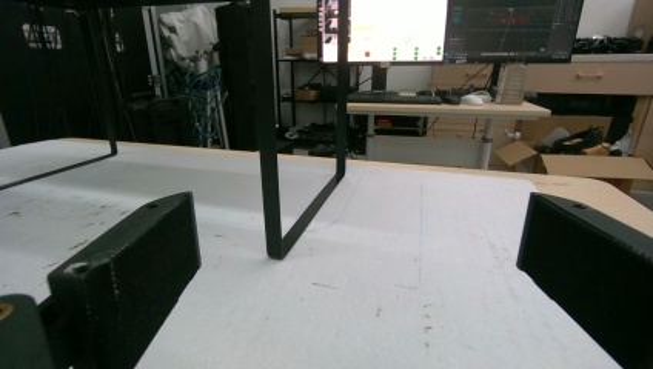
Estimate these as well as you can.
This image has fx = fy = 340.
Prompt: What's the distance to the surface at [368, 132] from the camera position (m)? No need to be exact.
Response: 1.73 m.

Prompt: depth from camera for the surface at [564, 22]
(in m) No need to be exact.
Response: 1.34 m.

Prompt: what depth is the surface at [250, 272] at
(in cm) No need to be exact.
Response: 23 cm.

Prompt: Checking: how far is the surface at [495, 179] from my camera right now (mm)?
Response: 405 mm.

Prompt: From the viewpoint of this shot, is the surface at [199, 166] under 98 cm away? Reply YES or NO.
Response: YES.

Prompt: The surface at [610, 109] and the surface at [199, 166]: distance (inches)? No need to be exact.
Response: 97 in.

